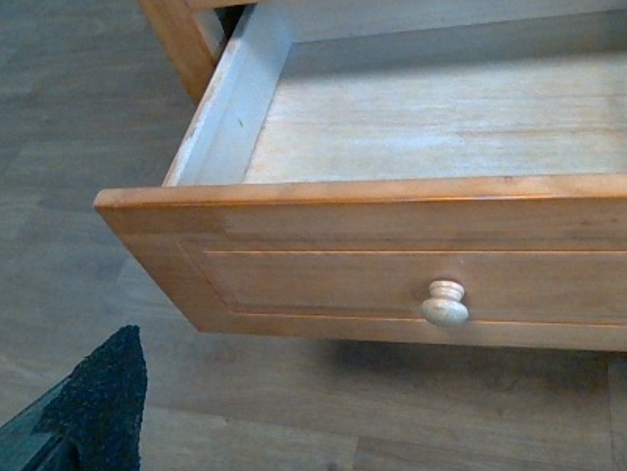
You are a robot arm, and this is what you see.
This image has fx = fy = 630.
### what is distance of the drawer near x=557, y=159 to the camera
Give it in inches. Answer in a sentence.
Along the camera's viewing axis, the drawer is 16 inches out.

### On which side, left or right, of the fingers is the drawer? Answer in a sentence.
The drawer is positioned to the gripper's right.

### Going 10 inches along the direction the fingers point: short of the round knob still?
No

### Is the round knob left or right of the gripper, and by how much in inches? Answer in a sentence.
The sideways correction needed to align the end effector with the round knob is 2 inches to the right.

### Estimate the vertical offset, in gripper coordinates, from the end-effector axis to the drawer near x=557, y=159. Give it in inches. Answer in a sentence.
The up/down offset of the drawer near x=557, y=159 from the tool axis, in gripper coordinates, is 4 inches down.

